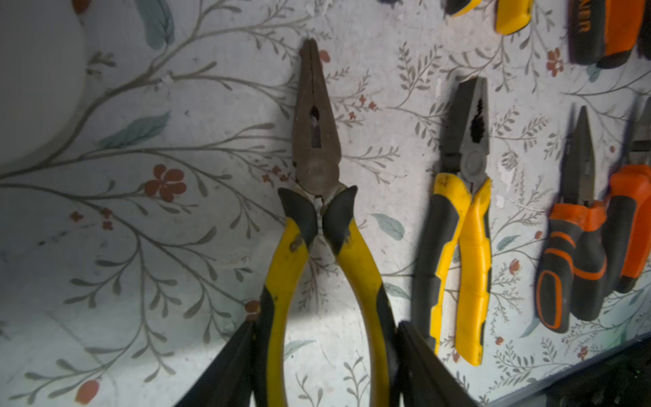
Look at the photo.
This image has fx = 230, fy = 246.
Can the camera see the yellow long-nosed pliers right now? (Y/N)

Y

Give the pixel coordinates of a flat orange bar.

No flat orange bar in view

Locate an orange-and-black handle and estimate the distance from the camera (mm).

(583, 24), 155 mm

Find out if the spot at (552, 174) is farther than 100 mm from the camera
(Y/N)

Y

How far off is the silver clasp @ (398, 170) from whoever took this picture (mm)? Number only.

No silver clasp visible

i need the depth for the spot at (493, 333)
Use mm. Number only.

180

